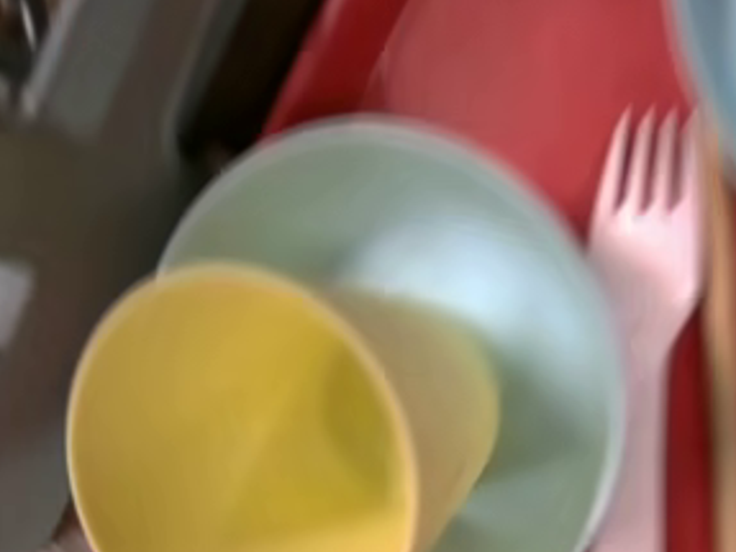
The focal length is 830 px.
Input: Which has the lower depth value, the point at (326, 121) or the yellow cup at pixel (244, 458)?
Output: yellow cup at pixel (244, 458)
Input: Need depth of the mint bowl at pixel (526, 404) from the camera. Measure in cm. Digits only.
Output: 21.6
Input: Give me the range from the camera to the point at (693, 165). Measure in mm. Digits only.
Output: 200
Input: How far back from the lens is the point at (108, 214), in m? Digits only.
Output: 0.227
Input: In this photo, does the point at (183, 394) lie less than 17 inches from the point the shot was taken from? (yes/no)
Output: yes
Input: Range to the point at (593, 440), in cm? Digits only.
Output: 20.6
